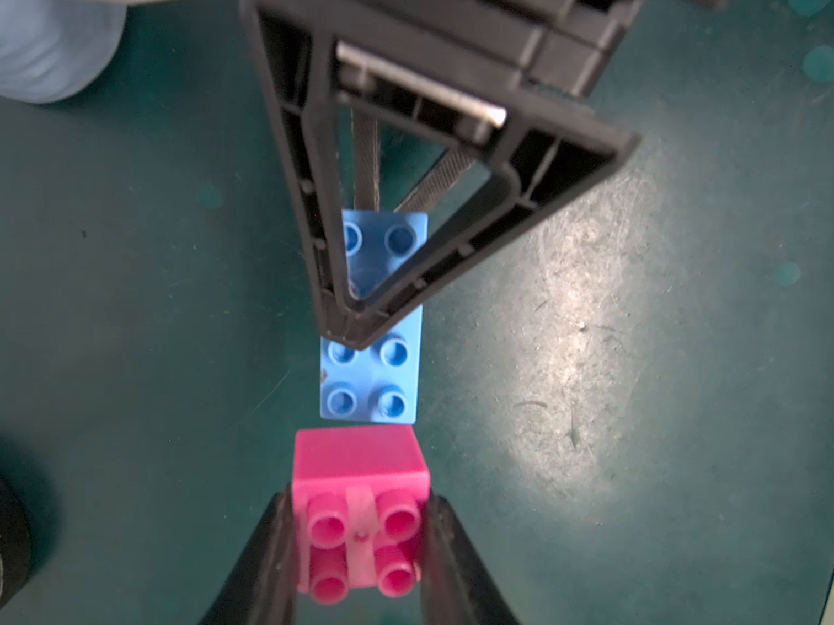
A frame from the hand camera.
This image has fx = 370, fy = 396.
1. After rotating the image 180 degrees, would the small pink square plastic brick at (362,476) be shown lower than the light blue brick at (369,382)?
No
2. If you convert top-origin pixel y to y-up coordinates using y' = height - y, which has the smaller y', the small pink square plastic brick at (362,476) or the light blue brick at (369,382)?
The small pink square plastic brick
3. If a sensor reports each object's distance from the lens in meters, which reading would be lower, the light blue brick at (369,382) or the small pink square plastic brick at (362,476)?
The small pink square plastic brick
